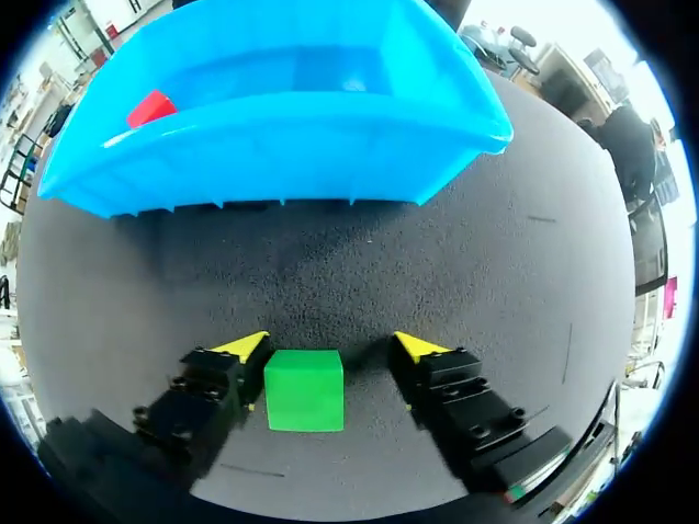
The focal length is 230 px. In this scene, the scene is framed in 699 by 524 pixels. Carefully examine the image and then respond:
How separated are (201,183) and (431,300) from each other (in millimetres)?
124

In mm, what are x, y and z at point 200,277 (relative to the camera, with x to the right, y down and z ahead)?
(-78, 9, 103)

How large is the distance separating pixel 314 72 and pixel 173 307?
0.181 meters

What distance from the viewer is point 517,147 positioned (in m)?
0.141

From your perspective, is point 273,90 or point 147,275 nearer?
point 147,275

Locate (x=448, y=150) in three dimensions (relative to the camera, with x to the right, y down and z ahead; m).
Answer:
(0.033, -0.036, 0.066)

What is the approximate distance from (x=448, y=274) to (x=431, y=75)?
10.3 centimetres

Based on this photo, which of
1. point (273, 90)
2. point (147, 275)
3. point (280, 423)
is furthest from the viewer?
point (273, 90)

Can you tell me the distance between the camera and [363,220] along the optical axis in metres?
0.116

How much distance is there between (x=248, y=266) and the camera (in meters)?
0.107

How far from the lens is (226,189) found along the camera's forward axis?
0.091m

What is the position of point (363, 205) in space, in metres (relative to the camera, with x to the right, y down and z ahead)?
(0.007, -0.029, 0.117)

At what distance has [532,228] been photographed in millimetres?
130

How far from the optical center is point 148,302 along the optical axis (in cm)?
9.7

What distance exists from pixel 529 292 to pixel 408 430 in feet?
0.384

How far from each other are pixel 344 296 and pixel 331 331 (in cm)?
1.8

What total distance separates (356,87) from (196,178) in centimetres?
12.1

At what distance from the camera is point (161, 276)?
100 mm

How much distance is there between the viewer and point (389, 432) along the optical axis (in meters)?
0.102

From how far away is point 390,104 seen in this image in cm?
4.8

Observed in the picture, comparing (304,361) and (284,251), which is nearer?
(304,361)

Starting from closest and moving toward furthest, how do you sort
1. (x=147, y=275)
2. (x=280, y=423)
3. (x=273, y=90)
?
(x=280, y=423) → (x=147, y=275) → (x=273, y=90)
